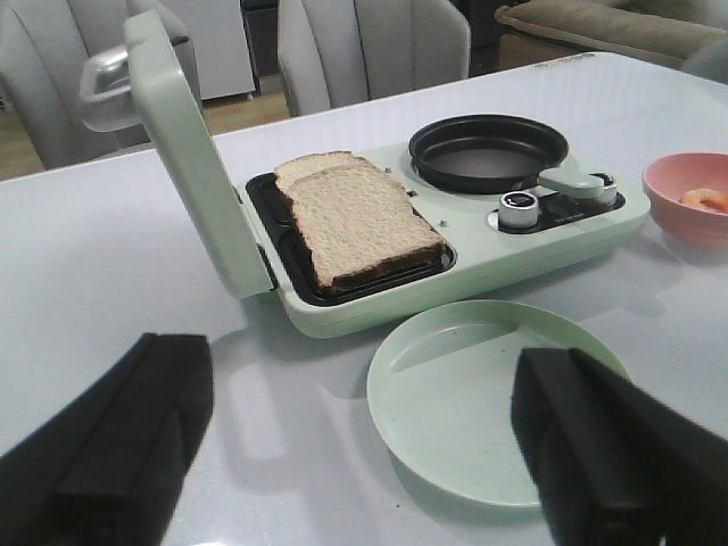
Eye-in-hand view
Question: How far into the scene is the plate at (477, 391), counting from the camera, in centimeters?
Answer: Its depth is about 40.8 centimeters.

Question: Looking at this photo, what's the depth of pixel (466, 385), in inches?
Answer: The camera is 16.3 inches from pixel (466, 385).

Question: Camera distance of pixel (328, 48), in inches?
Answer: The camera is 52.8 inches from pixel (328, 48).

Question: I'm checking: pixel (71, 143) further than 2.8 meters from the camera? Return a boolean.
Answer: false

